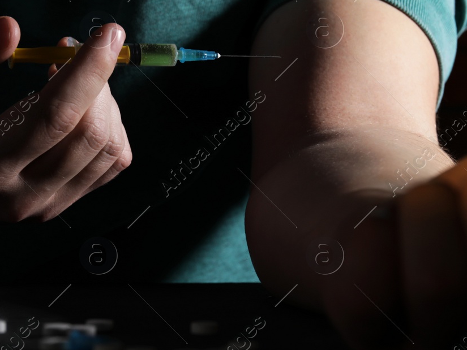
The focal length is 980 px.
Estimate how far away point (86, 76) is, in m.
0.40
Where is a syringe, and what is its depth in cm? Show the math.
Location: (123, 56)
Edges: (11, 55), (219, 55)
Apparent size = 219 - 11 = 208 px
Physical size ≈ 9.7 cm
Distance = focal length * physical size / apparent size = 980 * 9.7 / 208 = 45.7 cm
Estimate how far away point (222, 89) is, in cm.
58.6
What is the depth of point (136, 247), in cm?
59.9
